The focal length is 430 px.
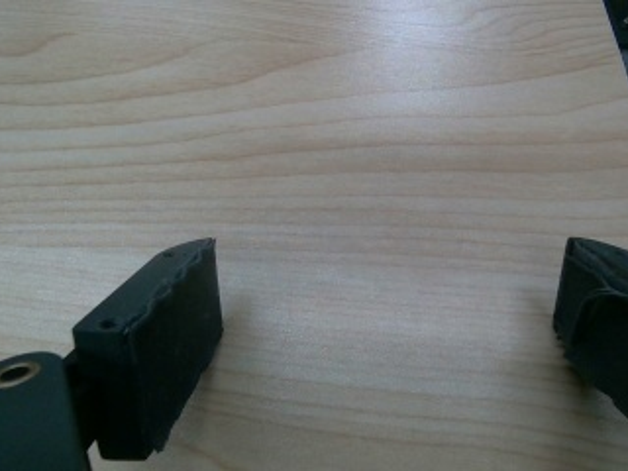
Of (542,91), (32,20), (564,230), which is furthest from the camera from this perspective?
(32,20)

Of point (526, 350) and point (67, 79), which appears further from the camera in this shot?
point (67, 79)

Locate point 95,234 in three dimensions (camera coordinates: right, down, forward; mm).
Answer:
(-59, 0, 120)

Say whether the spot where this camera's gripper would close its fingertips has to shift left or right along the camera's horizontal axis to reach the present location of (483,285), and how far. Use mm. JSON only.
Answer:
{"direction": "right", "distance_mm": 24}

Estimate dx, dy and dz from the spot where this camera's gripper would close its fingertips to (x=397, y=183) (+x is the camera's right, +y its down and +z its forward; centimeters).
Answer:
(0.5, -2.1, 0.9)

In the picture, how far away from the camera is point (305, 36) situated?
0.504ft

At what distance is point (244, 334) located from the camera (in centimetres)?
10.3

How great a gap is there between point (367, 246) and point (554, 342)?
0.050m

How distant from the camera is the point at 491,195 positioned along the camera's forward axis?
0.116 metres

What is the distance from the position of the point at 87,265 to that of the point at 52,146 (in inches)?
1.81

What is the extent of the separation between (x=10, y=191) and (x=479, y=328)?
134 mm

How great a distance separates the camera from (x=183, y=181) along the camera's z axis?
126mm

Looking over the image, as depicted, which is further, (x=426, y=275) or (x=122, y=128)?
(x=122, y=128)

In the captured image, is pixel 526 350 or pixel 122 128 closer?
pixel 526 350

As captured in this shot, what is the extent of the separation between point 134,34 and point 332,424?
15.0 cm

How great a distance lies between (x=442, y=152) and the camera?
124mm

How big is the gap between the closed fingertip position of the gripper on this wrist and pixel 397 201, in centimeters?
1.8

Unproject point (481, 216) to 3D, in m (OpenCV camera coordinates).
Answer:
(0.046, -0.005, 0.113)

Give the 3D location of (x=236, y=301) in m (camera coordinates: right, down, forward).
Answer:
(-0.019, 0.016, 0.107)

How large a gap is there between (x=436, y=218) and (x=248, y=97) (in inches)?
2.88

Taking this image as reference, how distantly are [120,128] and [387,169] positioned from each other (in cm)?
8.4

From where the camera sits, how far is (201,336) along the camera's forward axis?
82 millimetres

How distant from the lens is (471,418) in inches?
3.52

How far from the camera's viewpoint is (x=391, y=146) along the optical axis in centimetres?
12.7

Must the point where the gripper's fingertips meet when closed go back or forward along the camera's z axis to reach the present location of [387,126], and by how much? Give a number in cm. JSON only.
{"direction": "forward", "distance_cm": 1.9}

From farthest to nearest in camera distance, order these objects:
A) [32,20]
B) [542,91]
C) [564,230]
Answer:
1. [32,20]
2. [542,91]
3. [564,230]

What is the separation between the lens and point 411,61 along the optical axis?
0.144 m
